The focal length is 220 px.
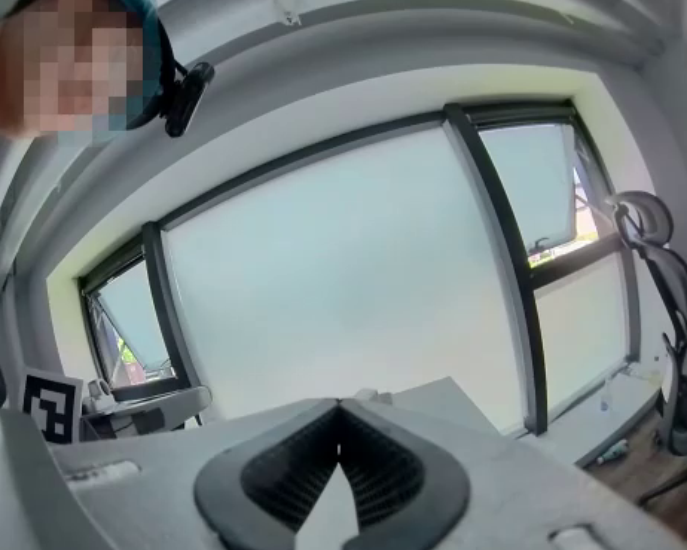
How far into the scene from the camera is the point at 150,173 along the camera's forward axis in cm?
71.1

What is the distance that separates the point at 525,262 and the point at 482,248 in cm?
20.1

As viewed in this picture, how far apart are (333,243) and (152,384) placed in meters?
1.34

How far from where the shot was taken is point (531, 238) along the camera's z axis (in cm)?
105.0

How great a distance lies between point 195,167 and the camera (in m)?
0.78

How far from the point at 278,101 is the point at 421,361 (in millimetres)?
1192

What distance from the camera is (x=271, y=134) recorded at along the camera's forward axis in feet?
2.57

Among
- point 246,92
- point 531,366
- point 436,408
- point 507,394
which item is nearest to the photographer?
point 436,408

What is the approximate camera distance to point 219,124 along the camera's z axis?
687 mm

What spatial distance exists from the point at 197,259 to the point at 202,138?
23.86 inches

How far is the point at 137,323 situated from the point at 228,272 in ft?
2.82

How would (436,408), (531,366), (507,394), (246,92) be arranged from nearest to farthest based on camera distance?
(436,408)
(246,92)
(531,366)
(507,394)

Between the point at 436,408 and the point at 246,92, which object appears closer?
the point at 436,408

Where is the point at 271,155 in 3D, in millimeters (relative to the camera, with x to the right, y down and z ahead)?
(-319, -537, 917)

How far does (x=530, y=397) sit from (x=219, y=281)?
1650 millimetres

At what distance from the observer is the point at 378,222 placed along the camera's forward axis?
983 millimetres

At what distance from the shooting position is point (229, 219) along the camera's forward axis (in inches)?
40.93

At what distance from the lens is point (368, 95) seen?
28.65 inches

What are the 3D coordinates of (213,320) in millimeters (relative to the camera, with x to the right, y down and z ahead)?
(-660, 226, 1031)

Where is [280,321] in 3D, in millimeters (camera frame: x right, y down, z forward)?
(-293, 216, 1003)

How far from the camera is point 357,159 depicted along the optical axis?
3.283 ft

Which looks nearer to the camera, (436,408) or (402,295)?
(436,408)

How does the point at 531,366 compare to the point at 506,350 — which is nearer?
the point at 531,366
